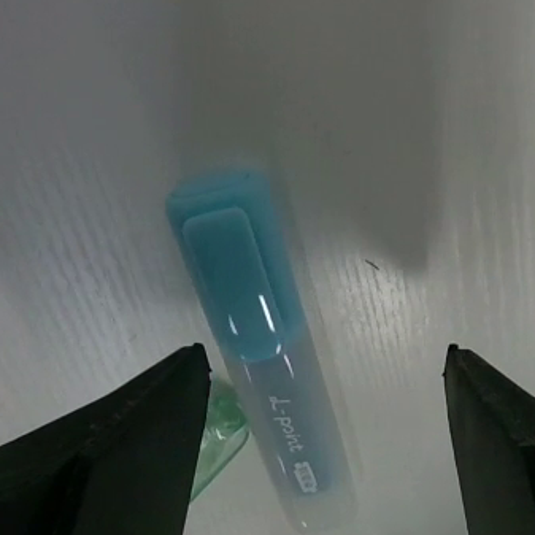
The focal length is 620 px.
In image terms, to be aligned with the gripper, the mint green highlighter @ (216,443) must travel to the right.
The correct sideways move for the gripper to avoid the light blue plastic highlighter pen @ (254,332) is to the right.
